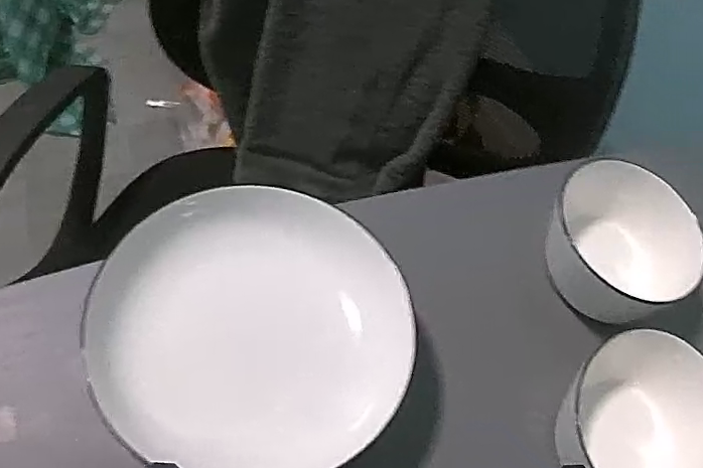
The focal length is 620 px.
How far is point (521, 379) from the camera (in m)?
0.366
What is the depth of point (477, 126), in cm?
58.3
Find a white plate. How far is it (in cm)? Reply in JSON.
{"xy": [249, 324], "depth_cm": 34.2}
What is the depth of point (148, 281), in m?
0.325
